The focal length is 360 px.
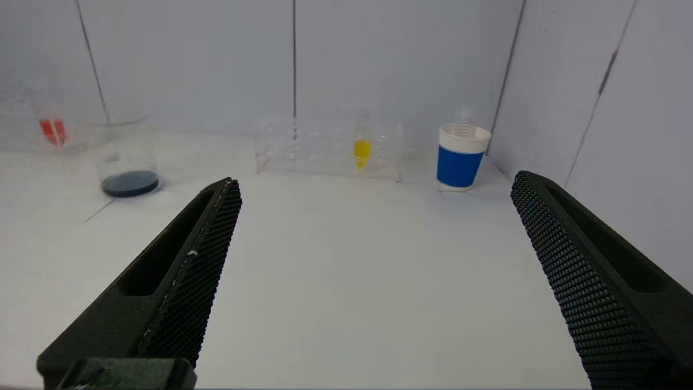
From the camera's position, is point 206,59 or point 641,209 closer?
point 641,209

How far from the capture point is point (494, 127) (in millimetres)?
712

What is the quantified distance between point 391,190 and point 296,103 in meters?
0.293

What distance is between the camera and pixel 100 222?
1.429ft

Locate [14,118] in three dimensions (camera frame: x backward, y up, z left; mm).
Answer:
(-766, 162, 706)

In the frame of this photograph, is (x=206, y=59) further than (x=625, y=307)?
Yes

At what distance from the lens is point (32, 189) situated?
0.498 metres

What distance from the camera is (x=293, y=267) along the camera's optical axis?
0.383 m

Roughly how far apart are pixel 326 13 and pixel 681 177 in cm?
55.8

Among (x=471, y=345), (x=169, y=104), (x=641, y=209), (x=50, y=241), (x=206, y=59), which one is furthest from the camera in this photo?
(x=169, y=104)

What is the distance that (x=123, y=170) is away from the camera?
1.565ft

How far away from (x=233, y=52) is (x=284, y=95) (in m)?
0.121

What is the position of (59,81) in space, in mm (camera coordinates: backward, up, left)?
(-730, 230, 581)

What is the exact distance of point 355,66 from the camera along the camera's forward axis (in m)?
0.680

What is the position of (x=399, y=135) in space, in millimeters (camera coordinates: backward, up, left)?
(-588, 96, -86)

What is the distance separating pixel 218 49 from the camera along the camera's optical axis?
681 millimetres

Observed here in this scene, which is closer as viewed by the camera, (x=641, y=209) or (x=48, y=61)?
(x=641, y=209)

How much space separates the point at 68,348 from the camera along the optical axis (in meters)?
0.064

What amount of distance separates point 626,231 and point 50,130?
0.812 meters

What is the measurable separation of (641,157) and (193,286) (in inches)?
15.90

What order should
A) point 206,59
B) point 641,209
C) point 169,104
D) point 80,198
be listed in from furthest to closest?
point 169,104, point 206,59, point 80,198, point 641,209

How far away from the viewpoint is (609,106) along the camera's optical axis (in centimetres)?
38.4
